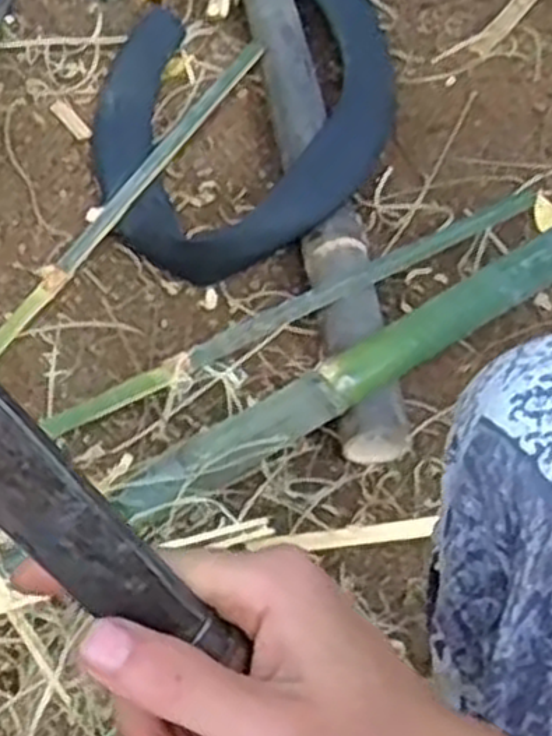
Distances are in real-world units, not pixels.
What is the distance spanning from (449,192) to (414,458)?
1.128 ft

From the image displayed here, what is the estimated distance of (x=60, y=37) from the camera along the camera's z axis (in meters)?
1.23

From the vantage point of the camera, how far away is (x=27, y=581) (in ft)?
2.80

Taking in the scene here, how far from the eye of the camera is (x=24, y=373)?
3.241 ft

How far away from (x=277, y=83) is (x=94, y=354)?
41.6 centimetres

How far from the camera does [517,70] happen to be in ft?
4.18

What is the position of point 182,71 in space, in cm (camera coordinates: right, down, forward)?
(-11.4, -35.5, 124.2)

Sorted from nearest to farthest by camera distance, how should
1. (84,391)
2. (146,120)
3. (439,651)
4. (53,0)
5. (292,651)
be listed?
(292,651) → (439,651) → (84,391) → (146,120) → (53,0)

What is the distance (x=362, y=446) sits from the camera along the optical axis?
3.125ft

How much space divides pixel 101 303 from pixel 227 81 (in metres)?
0.35

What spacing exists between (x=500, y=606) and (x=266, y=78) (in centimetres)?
90.9

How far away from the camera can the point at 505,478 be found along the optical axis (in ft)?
1.47

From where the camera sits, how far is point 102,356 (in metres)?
1.02

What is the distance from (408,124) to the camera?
123.6 centimetres

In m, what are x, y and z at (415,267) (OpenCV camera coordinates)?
(0.140, -0.102, 1.072)

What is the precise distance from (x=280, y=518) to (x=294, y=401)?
4.12 inches

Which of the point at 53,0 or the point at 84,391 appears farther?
the point at 53,0

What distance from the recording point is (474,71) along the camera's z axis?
1271 mm

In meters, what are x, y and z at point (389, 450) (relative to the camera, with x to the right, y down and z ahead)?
(0.102, 0.076, 0.955)

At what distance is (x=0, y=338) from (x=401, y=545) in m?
0.44

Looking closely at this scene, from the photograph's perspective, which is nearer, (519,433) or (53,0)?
(519,433)

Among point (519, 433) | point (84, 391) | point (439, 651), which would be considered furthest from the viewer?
point (84, 391)

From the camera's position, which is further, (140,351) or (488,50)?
(488,50)
